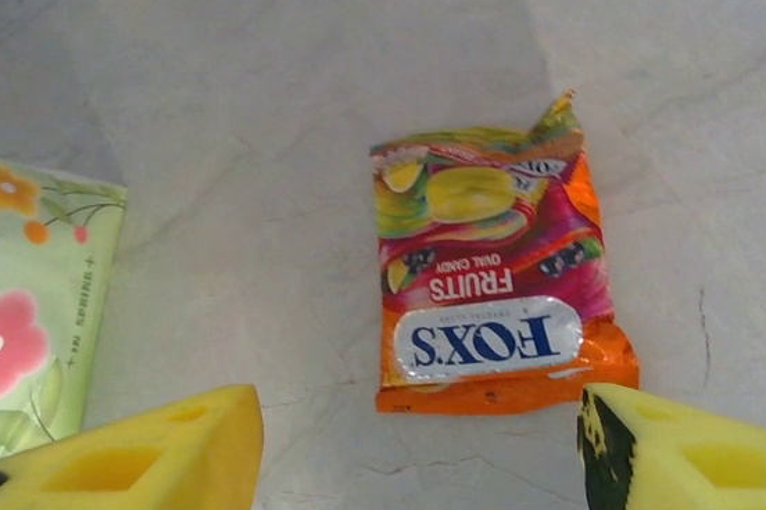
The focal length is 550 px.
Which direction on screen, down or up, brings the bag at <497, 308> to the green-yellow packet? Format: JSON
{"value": "up"}

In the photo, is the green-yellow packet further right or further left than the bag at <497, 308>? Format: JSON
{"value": "left"}

